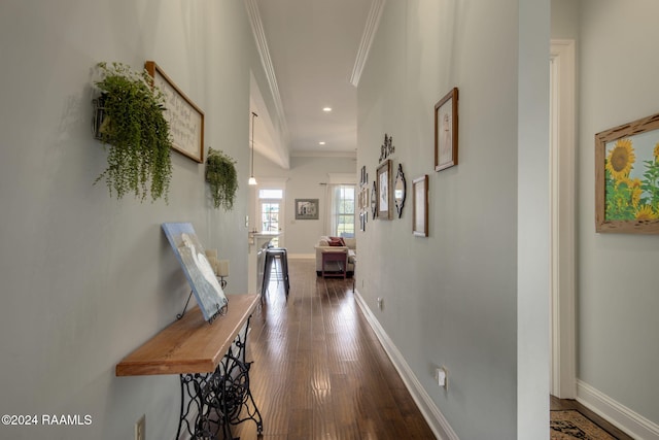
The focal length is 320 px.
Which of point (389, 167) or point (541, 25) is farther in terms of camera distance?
point (389, 167)

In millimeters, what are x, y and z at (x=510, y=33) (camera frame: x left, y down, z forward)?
(-697, -719, 1237)

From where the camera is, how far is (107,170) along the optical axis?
97 cm

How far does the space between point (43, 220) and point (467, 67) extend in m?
1.76

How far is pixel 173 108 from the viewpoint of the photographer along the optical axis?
152 cm

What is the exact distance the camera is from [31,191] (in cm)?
75

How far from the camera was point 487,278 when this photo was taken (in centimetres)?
139

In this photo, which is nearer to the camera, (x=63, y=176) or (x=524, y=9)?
(x=63, y=176)

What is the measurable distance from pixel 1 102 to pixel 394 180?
8.49 ft

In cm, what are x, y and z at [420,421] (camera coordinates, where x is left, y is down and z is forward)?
(-57, 126, 200)

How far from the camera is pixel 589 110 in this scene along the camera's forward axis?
218 centimetres

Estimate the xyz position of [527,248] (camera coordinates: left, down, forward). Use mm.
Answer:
(-735, 107, 1190)

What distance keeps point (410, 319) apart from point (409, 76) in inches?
73.7

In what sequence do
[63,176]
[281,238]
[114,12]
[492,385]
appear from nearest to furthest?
1. [63,176]
2. [114,12]
3. [492,385]
4. [281,238]

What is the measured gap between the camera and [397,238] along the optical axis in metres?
2.79

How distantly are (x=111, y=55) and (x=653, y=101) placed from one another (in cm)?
265

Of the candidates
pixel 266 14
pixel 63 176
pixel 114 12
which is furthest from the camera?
pixel 266 14

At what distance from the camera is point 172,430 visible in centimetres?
158

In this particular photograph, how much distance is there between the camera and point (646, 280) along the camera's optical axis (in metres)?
1.82

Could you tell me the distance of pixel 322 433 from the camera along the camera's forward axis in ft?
6.17

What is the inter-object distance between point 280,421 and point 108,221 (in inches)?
63.5

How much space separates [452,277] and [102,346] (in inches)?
61.4

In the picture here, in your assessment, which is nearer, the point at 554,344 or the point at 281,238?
the point at 554,344
